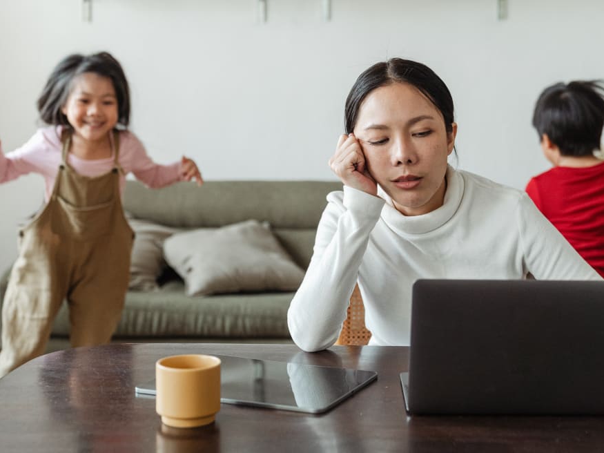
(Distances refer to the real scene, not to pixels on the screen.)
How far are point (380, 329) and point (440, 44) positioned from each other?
2657mm

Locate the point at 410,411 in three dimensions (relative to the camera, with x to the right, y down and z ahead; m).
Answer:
(0.13, 0.23, 0.94)

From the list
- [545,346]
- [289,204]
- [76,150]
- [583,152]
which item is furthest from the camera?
[289,204]

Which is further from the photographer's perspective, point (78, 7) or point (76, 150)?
point (78, 7)

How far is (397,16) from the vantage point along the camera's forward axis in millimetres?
3802

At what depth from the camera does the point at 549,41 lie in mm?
3765

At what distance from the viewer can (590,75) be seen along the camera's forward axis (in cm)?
375

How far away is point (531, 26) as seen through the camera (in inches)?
148

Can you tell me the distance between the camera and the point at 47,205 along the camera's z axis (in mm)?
2517

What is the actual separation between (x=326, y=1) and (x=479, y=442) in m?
3.25

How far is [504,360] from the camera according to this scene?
2.96 feet

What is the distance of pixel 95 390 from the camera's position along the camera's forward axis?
3.47 ft

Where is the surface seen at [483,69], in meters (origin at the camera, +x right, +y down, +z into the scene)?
(0.90, -0.78, 3.80)

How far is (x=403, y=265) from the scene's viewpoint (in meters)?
1.42

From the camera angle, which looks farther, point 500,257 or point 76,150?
point 76,150

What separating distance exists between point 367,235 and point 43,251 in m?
1.47

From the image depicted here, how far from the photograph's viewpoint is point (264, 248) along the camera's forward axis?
3399mm

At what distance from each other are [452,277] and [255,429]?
0.62 metres

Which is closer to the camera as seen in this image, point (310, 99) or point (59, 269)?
point (59, 269)

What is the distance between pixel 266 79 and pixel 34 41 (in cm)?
116

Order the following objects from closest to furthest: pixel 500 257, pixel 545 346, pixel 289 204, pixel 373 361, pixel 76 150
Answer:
1. pixel 545 346
2. pixel 373 361
3. pixel 500 257
4. pixel 76 150
5. pixel 289 204

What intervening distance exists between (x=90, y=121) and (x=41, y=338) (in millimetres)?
713

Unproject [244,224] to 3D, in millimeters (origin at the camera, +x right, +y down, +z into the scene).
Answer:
(-266, -11, 3539)
